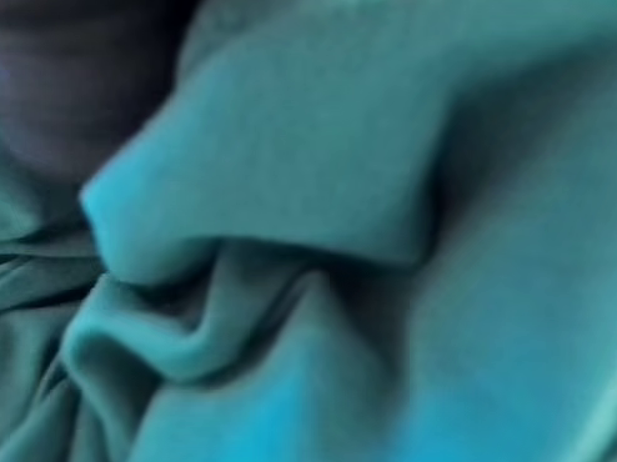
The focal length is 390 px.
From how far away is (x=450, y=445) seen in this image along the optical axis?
6.1 centimetres

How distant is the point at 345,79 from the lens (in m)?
0.055

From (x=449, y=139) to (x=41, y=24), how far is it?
0.212 ft

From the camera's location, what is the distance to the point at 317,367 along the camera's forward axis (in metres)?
0.063

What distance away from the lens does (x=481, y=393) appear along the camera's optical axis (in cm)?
6.1

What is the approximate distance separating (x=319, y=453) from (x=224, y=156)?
0.051 meters

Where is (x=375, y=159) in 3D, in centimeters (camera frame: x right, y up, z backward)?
(1.0, 1.1, -5.9)

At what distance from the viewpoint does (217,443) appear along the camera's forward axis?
0.219 feet

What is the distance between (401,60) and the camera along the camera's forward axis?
2.10 inches

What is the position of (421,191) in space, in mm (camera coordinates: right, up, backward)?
(17, 6, -60)

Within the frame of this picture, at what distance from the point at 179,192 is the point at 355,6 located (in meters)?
0.041

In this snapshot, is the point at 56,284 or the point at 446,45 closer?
the point at 446,45

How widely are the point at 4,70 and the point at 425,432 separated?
98 mm

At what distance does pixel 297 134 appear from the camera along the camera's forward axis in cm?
6.0

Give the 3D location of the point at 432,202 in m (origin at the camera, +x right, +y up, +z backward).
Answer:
(0.019, 0.004, -0.061)

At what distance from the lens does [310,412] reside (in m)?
0.064

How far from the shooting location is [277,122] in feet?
0.197

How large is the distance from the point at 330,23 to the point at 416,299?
1.64 inches

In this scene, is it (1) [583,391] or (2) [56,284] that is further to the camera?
(2) [56,284]
